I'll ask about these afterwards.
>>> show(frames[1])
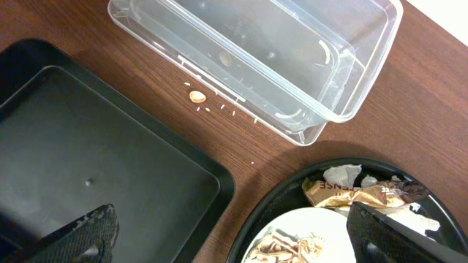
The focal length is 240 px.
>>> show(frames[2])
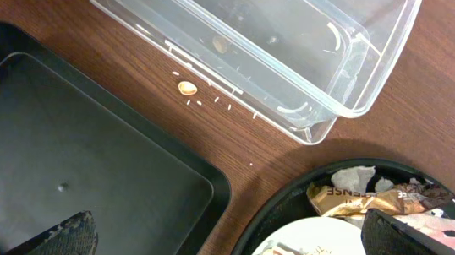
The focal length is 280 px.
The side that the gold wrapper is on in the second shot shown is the right.
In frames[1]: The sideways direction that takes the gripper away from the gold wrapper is left.
